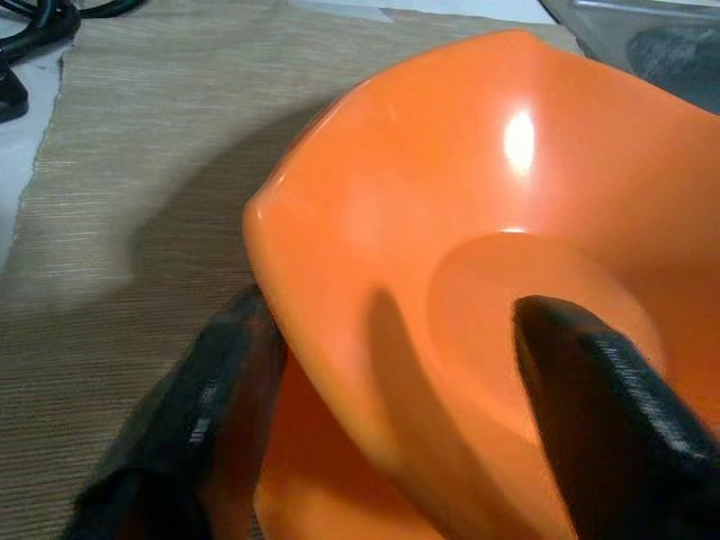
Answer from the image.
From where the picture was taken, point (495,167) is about 0.18 m away.
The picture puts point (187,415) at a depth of 0.06 m.
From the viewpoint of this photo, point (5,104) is 0.19 m away.
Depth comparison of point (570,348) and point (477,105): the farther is point (477,105).
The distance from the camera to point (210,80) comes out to 0.24 m.
